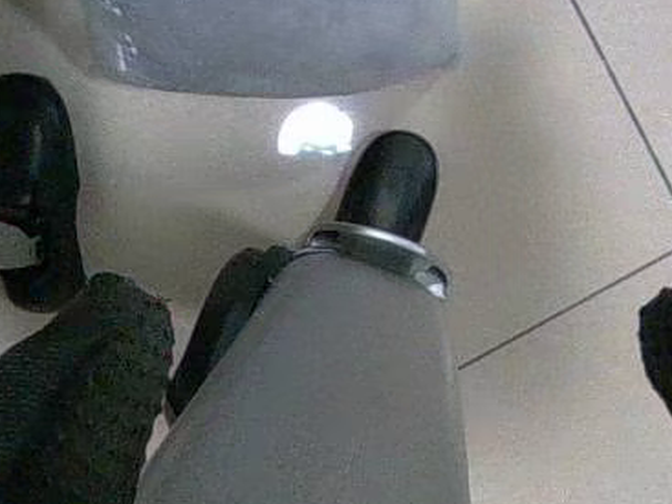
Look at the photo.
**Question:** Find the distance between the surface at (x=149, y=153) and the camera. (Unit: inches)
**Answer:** 23.9 in.

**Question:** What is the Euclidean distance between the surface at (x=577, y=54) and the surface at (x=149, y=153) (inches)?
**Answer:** 13.6 in.

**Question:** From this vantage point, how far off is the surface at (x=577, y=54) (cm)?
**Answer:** 56.5 cm.

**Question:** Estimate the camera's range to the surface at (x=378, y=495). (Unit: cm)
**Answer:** 13.7 cm.

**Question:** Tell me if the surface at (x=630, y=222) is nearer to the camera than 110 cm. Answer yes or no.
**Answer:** Yes.

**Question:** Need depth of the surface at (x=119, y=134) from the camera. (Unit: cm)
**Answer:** 60.6 cm.

